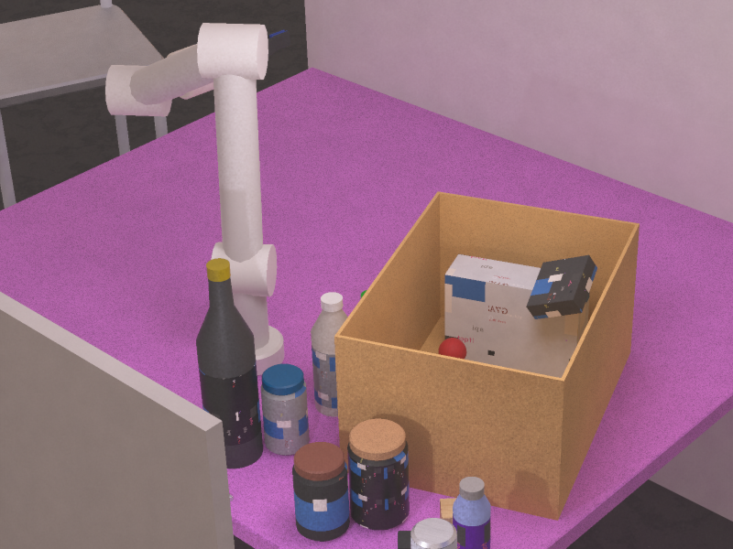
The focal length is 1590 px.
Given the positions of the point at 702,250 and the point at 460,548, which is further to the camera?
the point at 702,250

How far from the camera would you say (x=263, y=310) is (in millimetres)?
2302

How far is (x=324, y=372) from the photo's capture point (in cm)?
220.0

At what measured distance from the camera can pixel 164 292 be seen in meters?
2.530

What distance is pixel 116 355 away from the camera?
2.383 m

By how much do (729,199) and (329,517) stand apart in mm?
1019

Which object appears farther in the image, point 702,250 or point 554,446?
point 702,250

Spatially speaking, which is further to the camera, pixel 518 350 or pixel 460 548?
pixel 518 350

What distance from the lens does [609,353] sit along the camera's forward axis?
2.185m

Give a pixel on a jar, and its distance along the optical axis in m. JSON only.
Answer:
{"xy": [378, 474], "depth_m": 1.974}

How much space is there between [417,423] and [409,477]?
0.305 feet

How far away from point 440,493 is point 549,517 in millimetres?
148

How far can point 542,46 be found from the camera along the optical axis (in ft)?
9.156

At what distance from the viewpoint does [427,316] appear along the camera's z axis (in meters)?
2.372

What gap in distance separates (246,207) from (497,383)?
473 millimetres

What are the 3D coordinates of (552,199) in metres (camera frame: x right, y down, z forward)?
(0.321, -0.129, 2.746)

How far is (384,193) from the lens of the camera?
2.784 m

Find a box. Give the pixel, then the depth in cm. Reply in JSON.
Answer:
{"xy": [562, 287], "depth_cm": 217.4}

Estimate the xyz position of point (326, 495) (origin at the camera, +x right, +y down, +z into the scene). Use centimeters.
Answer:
(-4.9, 27.4, 196.9)
